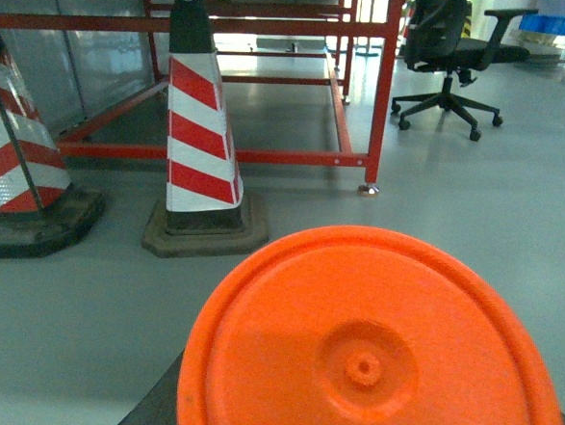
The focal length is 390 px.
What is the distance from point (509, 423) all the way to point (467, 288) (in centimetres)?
2.3

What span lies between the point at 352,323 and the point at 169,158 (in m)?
1.056

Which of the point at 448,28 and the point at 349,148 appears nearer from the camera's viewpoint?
the point at 349,148

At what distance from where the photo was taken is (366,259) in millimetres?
70

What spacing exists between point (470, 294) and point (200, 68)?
1019 mm

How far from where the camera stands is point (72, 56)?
5.863 ft

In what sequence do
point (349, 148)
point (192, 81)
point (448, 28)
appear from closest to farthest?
point (192, 81), point (349, 148), point (448, 28)

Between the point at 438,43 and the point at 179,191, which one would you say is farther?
the point at 438,43

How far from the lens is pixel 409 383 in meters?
0.069

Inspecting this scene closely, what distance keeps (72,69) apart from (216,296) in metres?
2.065

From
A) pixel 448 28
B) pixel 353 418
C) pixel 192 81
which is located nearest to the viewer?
pixel 353 418

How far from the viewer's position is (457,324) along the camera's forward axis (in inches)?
2.68

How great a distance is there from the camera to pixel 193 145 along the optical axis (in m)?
1.051

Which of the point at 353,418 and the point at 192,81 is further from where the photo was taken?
the point at 192,81

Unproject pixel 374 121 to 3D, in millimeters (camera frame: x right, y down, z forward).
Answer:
(308, -304, 1305)

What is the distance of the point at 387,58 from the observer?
1.204m

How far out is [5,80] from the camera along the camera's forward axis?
1.021 metres

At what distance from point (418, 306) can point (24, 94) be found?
129.7cm

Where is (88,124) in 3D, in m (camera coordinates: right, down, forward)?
(-0.834, -0.376, 1.693)

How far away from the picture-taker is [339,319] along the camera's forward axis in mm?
72

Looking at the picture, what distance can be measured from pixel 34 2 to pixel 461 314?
1976 mm

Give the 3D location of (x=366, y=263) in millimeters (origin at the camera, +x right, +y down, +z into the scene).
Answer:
(15, 9, 70)

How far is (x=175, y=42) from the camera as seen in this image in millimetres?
967
